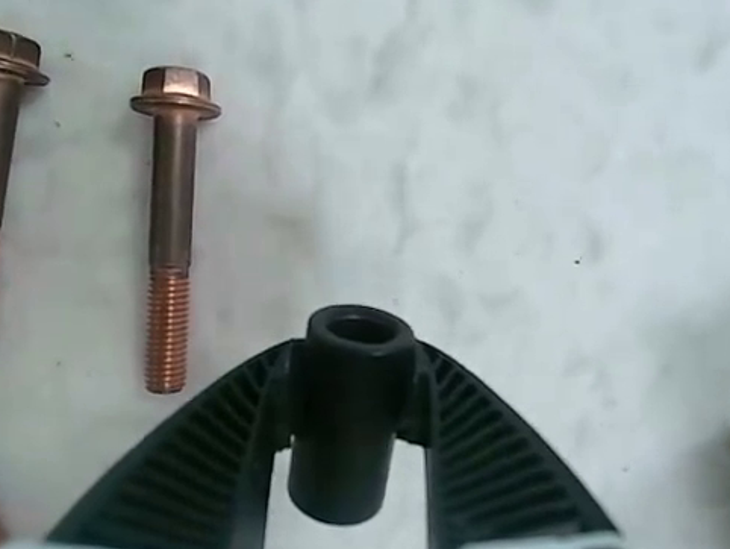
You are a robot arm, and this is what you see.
Estimate the camera's range to the spot at pixel (414, 472). (in cm) Leave out the unit.
16.1
What depth does the camera see the black cylindrical sleeve @ (349, 458) at in cm? Leave out the unit.
12.2
how far away is the spot at pixel (264, 463) from the camera in this shot
(in cm) Leave out the unit.
10.7
